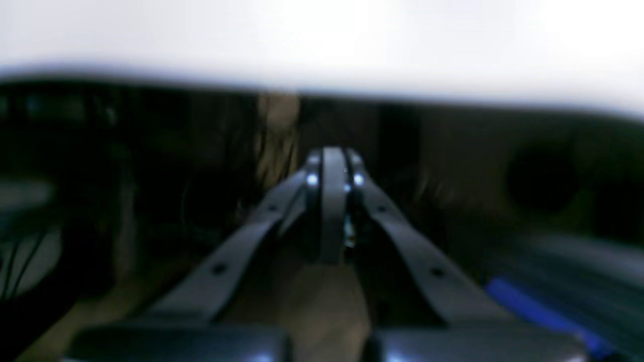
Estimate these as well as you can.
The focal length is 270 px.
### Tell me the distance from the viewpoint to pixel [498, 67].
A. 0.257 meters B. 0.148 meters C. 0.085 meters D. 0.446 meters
B

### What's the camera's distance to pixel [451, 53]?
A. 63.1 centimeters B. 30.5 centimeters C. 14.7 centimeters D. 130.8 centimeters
C

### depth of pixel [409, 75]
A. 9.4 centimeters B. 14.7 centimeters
B

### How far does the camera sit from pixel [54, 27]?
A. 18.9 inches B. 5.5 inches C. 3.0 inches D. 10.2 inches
B

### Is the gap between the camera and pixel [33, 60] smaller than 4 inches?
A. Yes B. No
B

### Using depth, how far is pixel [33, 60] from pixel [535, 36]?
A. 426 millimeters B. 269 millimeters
B

